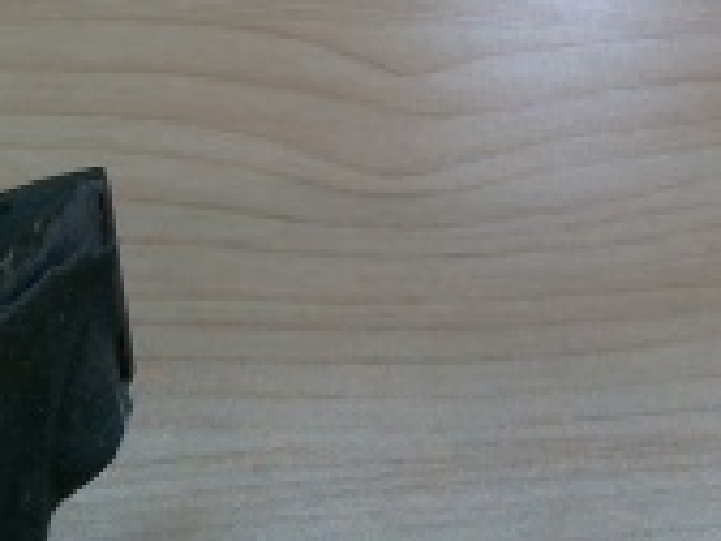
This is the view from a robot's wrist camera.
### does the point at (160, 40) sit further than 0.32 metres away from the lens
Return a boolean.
false

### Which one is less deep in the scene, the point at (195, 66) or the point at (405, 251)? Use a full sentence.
Of the two, the point at (195, 66) and the point at (405, 251), the one nearest the camera is the point at (405, 251).

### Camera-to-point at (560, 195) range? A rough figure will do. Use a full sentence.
By my estimate, the point at (560, 195) is 0.15 metres from the camera.

